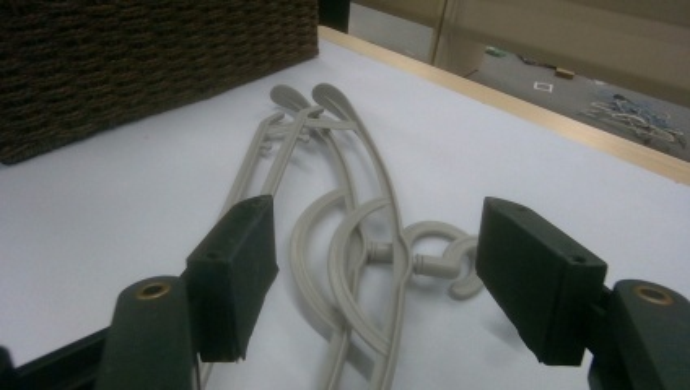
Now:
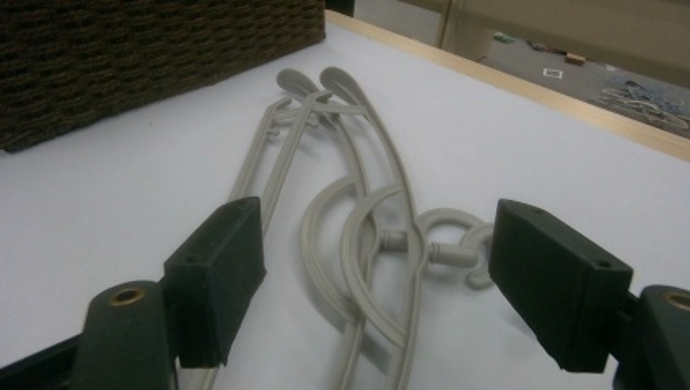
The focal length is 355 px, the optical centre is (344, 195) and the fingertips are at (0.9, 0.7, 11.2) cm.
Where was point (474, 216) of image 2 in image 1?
[458, 229]
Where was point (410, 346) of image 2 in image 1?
[393, 354]
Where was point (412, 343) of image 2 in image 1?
[395, 351]
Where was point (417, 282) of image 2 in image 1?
[401, 292]
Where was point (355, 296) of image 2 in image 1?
[342, 306]
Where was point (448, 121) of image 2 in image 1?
[435, 136]
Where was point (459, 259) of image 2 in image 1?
[443, 270]
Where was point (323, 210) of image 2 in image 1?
[312, 222]
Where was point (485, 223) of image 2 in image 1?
[469, 235]
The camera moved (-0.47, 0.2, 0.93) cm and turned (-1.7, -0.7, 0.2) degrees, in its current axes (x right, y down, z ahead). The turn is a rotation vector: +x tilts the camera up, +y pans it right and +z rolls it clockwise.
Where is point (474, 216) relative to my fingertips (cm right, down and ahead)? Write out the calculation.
Same point in image 1: (458, 229)
Lens distortion: small
Corrected for the turn = (458, 229) rotated by (1.7, 0.7, -0.2) degrees = (463, 218)
Disparity in x = 463 - 474 = -11 px
Pixels from centre = 463 - 344 = 119 px
Depth = (focal length * move right - pixels from centre * move ahead) / disparity = (355 * (-0.47) - 119 * 0.93) / (-11) = (-166.85 - 110.67) / (-11) = -277.52 / (-11) = 25.2 cm
Right of the camera = (x - centre x) * depth / focal length = (474 - 344) * 25.2 / 355 = 9.2 cm
Down from the camera = (y - centre y) * depth / focal length = (216 - 195) * 25.2 / 355 = 1.5 cm
Offset = (right, down, depth) - fingertips = (9.2, 1.5, 25.2) - (0.9, 0.7, 11.2) = (8.3, 0.8, 14.0) cm
Would closing now pinch that exact spot? no
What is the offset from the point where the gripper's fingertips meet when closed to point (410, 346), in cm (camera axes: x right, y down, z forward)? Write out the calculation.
Same point in image 1: (393, 354)
Lens distortion: small
Corrected for the turn = (393, 354) rotated by (1.7, 0.7, -0.2) degrees = (397, 342)
Disparity in x = 397 - 410 = -13 px
Pixels from centre = 397 - 344 = 53 px
Depth = (focal length * move right - pixels from centre * move ahead) / disparity = (355 * (-0.47) - 53 * 0.93) / (-13) = (-166.85 - 49.29) / (-13) = -216.14 / (-13) = 16.6 cm
Right of the camera = (x - centre x) * depth / focal length = (410 - 344) * 16.6 / 355 = 3.1 cm
Down from the camera = (y - centre y) * depth / focal length = (346 - 195) * 16.6 / 355 = 7.1 cm
Offset = (right, down, depth) - fingertips = (3.1, 7.1, 16.6) - (0.9, 0.7, 11.2) = (2.2, 6.4, 5.4) cm
Would closing now pinch that exact spot? no
